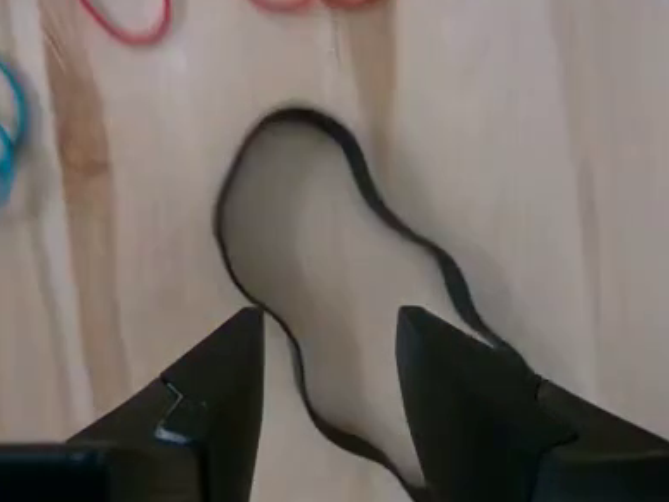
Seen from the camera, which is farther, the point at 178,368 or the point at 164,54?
the point at 164,54

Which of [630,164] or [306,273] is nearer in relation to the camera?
[306,273]

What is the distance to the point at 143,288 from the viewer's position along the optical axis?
18.0cm

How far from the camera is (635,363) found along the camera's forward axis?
217 mm

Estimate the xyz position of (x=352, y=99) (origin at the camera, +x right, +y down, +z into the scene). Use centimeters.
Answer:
(0.6, -5.2, 19.3)

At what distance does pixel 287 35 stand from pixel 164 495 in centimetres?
17.1

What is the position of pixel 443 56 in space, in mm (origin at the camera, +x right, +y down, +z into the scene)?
(38, -69, 199)

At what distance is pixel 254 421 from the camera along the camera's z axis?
9.0 centimetres

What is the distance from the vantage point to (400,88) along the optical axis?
0.643ft

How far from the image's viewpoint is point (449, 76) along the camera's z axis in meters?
0.200

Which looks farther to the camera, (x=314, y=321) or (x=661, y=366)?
(x=661, y=366)

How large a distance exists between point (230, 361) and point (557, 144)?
170mm

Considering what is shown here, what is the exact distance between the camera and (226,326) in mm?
94

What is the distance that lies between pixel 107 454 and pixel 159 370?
0.511ft

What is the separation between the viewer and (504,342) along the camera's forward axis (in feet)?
0.675

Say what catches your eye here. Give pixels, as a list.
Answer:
- black band (223, 226)

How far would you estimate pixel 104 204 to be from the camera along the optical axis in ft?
0.579

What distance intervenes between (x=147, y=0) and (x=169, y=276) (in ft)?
0.300
